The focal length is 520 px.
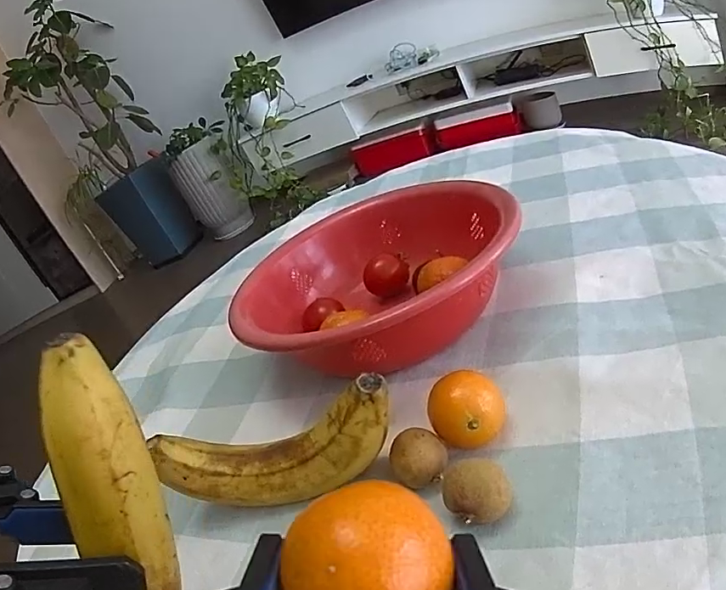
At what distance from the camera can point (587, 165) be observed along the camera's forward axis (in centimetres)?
45.5

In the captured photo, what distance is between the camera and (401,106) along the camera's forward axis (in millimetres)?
2235

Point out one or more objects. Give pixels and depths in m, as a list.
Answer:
- banana [278, 465]: 0.239 m
- bowl [278, 338]: 0.272 m

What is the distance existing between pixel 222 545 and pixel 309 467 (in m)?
0.072

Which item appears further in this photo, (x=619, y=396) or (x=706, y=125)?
(x=706, y=125)

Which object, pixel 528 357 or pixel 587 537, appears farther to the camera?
pixel 528 357

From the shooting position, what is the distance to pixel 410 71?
6.343 ft

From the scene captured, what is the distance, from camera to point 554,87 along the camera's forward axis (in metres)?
2.049

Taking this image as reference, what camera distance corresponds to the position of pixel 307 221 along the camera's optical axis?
2.016ft

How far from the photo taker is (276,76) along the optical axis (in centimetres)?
219.0

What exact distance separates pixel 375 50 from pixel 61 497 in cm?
234.6

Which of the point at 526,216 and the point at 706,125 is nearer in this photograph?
the point at 526,216

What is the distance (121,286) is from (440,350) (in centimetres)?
296.1

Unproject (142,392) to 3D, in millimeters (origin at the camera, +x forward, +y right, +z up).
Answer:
(430, -197, -80)

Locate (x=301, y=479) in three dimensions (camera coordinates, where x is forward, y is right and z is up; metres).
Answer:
(0.233, -0.030, -0.086)

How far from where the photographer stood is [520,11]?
6.280 feet

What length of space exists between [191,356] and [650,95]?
7.426 feet

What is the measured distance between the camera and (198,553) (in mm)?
245
